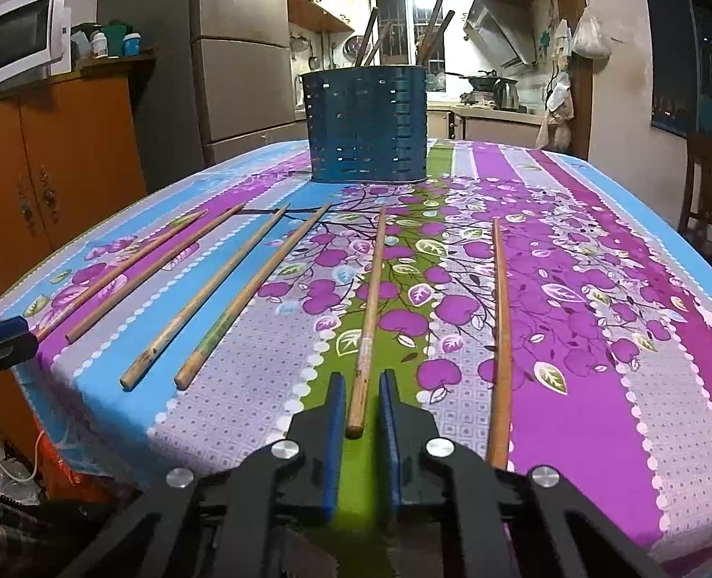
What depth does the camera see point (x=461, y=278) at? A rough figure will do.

0.20 m

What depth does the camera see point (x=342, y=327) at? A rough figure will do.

0.17 m

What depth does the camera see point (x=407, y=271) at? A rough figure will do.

0.21 m

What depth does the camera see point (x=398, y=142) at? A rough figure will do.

0.36 m

